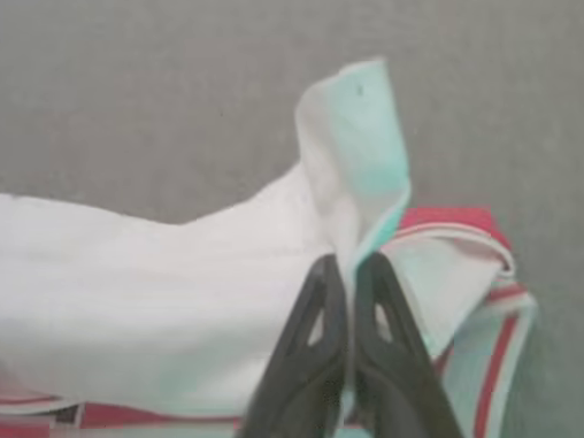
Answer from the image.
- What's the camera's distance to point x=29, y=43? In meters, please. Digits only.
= 0.301
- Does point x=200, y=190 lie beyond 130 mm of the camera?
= yes
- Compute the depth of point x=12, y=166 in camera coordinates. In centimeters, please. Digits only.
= 25.7
